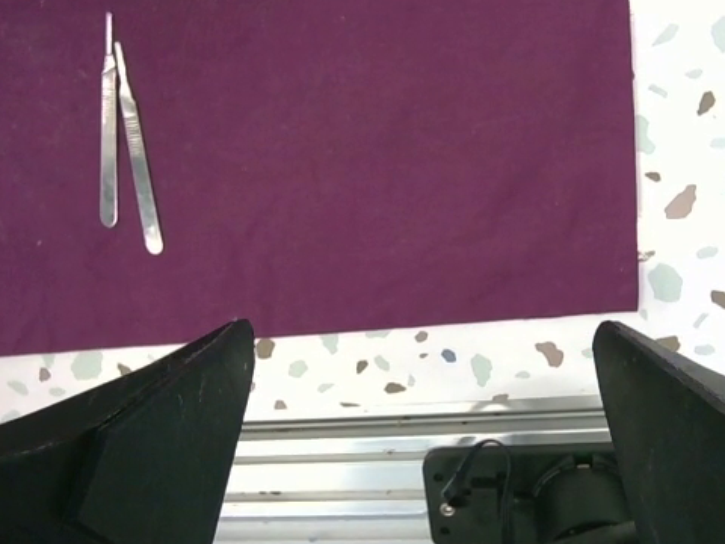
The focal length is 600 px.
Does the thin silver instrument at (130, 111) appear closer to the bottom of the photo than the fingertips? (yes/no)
no

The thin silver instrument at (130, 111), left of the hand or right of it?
left

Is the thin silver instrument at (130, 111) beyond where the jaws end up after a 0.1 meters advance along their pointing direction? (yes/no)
yes

